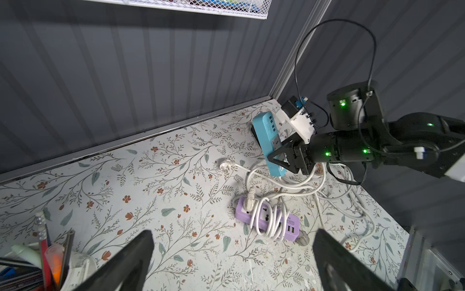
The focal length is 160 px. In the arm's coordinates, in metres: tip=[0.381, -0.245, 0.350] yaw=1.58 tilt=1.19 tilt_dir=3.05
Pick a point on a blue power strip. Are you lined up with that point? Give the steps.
Blue power strip: pixel (267, 132)
Spot straight below the gripper: (192, 279)
Error right in the image ~ 0.127 m
Error up in the image ~ 0.256 m
Image right, in the arm's axes = (cos(yaw), sin(yaw)) = (cos(1.58), sin(1.58)) = (-0.009, 1.000)
Image up, in the arm's axes = (-sin(yaw), cos(yaw)) = (-1.000, -0.009)
Move = error right * image right + error up * image up = 0.127 * (-0.009, 1.000) + 0.256 * (-1.000, -0.009) = (-0.257, 0.125) m
New position = tip + move = (0.381, -0.245) + (-0.257, 0.125) = (0.124, -0.120) m
Distance to move = sqrt((-0.257)**2 + 0.125**2) = 0.286 m
Lined up (within 0.02 m)? 0.286 >= 0.02, so no
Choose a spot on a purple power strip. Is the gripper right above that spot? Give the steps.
Purple power strip: pixel (243, 215)
Spot straight below the gripper: (192, 279)
Error right in the image ~ 0.105 m
Error up in the image ~ 0.119 m
Image right, in the arm's axes = (cos(yaw), sin(yaw)) = (cos(1.58), sin(1.58)) = (-0.009, 1.000)
Image up, in the arm's axes = (-sin(yaw), cos(yaw)) = (-1.000, -0.009)
Move = error right * image right + error up * image up = 0.105 * (-0.009, 1.000) + 0.119 * (-1.000, -0.009) = (-0.120, 0.104) m
New position = tip + move = (0.381, -0.245) + (-0.120, 0.104) = (0.261, -0.141) m
Distance to move = sqrt((-0.120)**2 + 0.104**2) = 0.159 m
Lined up (within 0.02 m)? 0.159 >= 0.02, so no
